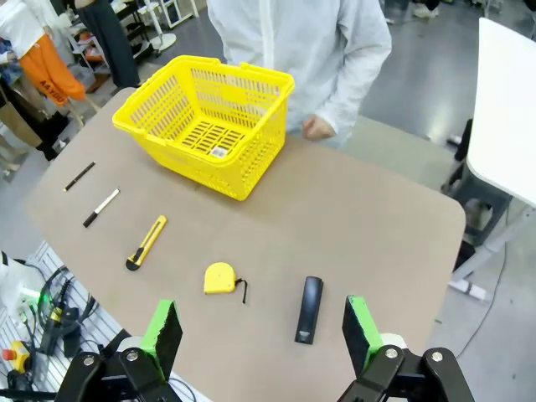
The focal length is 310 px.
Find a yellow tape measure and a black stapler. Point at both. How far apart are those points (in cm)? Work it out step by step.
Yellow tape measure: pixel (220, 279), depth ≈ 58.1 cm
Black stapler: pixel (308, 310), depth ≈ 50.2 cm
Gap across the image ≈ 16.5 cm
Depth gap = 58.1 - 50.2 = 7.9 cm
Distance = √(gap across the image² + depth gap²) = √(16.5² + 7.9²) = 18.3 cm
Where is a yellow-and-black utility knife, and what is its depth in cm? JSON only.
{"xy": [146, 243], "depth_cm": 64.4}
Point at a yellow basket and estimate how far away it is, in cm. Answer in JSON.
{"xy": [207, 121], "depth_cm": 76.7}
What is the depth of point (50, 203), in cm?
77.9
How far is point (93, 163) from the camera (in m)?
0.824
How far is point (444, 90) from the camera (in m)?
1.816
